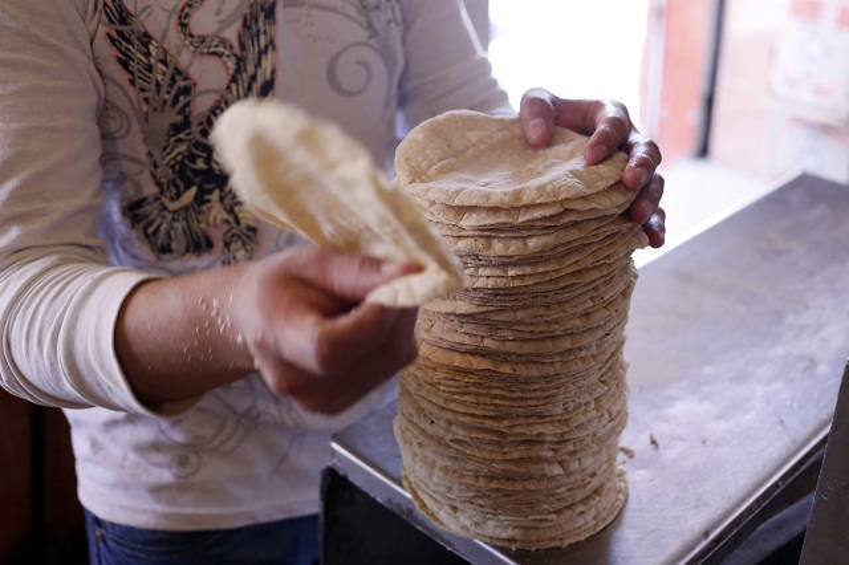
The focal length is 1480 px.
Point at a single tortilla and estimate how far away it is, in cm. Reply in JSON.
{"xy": [330, 195], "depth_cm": 72.1}
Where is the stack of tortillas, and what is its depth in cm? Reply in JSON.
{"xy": [518, 334], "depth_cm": 88.7}
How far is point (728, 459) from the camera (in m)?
1.022
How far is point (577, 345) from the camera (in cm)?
88.9
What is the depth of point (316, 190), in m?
0.723
